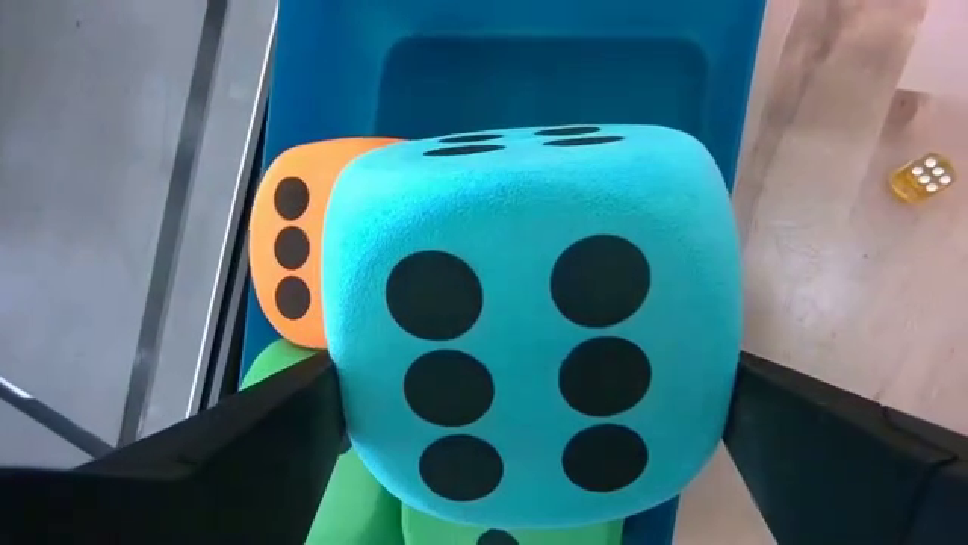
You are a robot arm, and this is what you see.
Q1. Which way must the orange die at <295, 227> move to be centred horizontally in the photo, right or left?
A1. right

Q2. Name the object, the green die at <357, 485> or the teal die at <351, 409>, that is closer to the gripper's fingertips.
A2. the teal die

Q3. quick one: in the image, would the green die at <357, 485> go down or up to get to the orange die at <295, 227>?
A3. up

Q4. Benchmarked against the orange die at <295, 227>, is the teal die at <351, 409> farther or closer from the viewer's standpoint?
A4. closer

